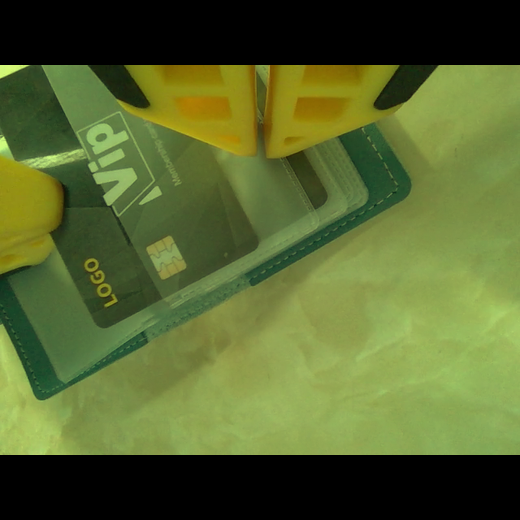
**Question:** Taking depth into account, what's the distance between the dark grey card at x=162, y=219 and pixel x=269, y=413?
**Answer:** 0.082 m.

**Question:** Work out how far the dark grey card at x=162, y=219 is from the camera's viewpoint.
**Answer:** 0.100 m.

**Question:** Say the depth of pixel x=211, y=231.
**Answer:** 0.099 m.

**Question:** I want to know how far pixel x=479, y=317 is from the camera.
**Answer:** 0.085 m.

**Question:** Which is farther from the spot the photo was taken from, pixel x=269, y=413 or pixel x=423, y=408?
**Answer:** Pixel x=269, y=413.

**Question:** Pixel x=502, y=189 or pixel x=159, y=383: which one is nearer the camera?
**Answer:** Pixel x=502, y=189.

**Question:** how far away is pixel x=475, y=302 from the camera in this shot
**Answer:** 0.085 m.

